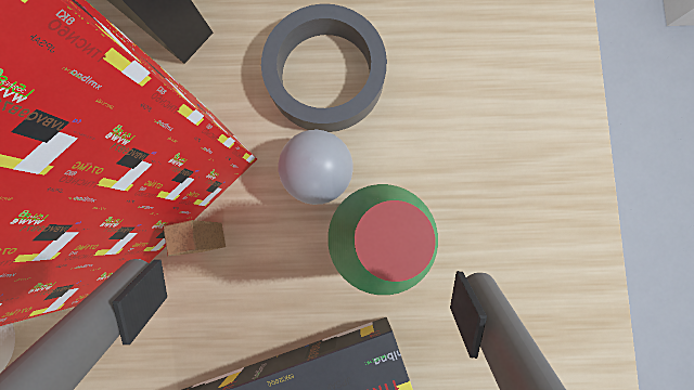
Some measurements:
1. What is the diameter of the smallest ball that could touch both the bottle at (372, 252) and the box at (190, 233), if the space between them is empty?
Around 3.6in.
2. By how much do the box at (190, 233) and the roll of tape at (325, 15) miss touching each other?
Around 4.1in.
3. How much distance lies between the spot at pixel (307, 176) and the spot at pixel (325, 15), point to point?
Around 5.6in.
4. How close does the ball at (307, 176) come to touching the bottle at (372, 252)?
Around 0.5in.
